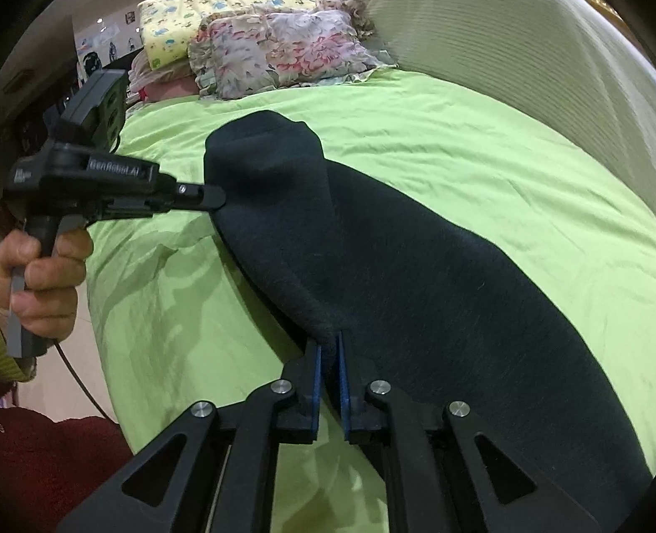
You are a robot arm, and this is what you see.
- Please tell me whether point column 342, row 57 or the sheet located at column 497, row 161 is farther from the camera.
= point column 342, row 57
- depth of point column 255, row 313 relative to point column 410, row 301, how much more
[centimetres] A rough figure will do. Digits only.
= 5
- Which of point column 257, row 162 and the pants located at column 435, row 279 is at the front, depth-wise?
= pants located at column 435, row 279
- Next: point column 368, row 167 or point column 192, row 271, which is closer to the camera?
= point column 192, row 271
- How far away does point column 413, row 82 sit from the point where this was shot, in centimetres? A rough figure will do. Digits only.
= 39
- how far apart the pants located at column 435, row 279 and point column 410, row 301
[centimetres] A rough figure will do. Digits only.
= 2
